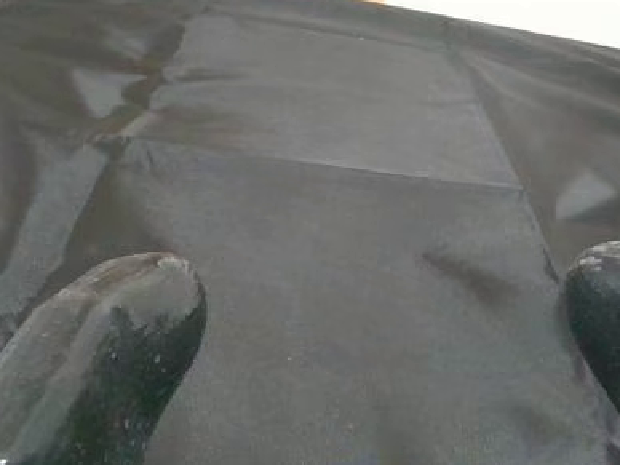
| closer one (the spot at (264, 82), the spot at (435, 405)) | The spot at (435, 405). |
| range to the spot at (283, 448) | 19.1 cm. |
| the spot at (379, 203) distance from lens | 30.9 cm. |
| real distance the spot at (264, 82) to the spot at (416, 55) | 14.0 cm. |
